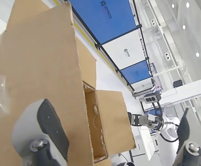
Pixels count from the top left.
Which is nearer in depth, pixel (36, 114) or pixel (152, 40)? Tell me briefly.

Pixel (36, 114) is closest.

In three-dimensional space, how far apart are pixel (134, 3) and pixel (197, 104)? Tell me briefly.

Looks like 6.28 metres.

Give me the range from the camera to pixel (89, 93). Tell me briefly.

Somewhere near 0.50 metres.

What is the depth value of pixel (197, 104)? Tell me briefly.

6.28 metres from the camera.

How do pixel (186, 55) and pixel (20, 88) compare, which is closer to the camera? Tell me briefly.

Pixel (20, 88) is closer.

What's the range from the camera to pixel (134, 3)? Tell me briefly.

I'd say 2.55 metres.

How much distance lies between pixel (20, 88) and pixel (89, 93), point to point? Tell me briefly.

Somewhere around 0.32 metres.

